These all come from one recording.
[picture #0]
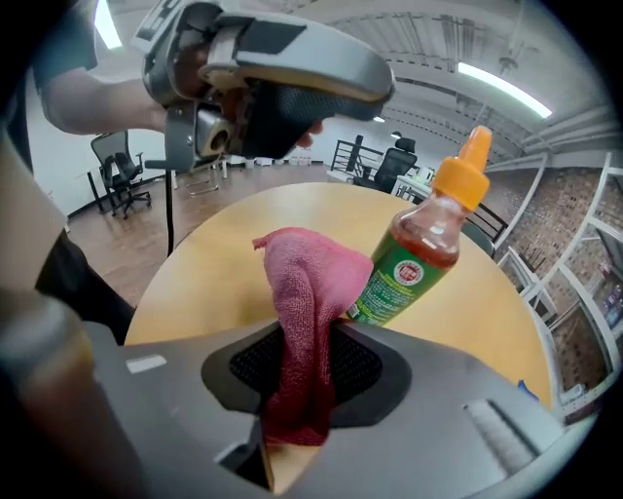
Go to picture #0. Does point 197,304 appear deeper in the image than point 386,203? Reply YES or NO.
NO
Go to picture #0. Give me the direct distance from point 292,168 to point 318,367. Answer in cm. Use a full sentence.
Measured in 3D, the distance from point 292,168 to point 318,367 is 448.7 centimeters.
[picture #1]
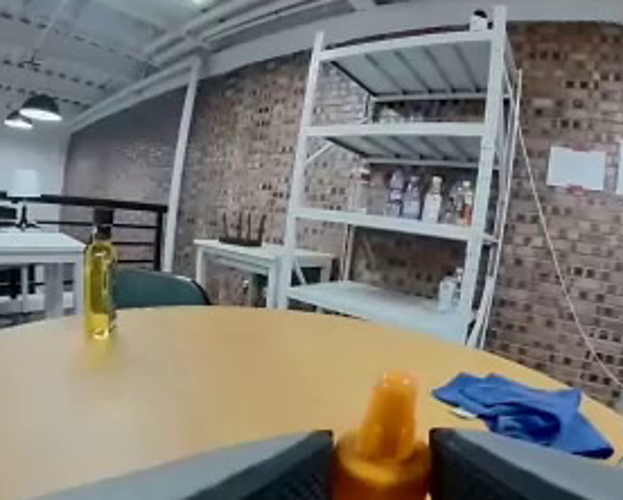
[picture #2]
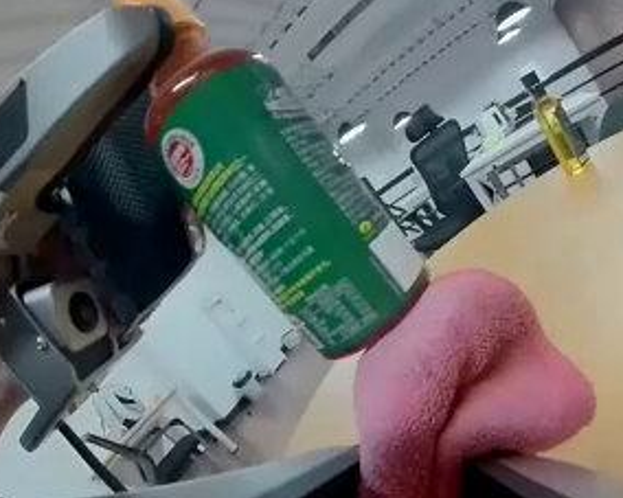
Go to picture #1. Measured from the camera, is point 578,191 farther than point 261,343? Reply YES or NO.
YES
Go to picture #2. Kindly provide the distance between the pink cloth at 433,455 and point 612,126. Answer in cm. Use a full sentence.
The pink cloth at 433,455 and point 612,126 are 98.6 centimeters apart.
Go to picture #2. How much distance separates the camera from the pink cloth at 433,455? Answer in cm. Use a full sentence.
Measured from the camera, the pink cloth at 433,455 is 7.8 centimeters away.
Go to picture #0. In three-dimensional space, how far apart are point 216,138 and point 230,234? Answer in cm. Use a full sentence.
From point 216,138 to point 230,234 it is 15.2 centimeters.
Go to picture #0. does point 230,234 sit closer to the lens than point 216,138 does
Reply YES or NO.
NO
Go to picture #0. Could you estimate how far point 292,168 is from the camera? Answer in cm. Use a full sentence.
Seen from the camera, point 292,168 lies at a depth of 390.8 centimeters.
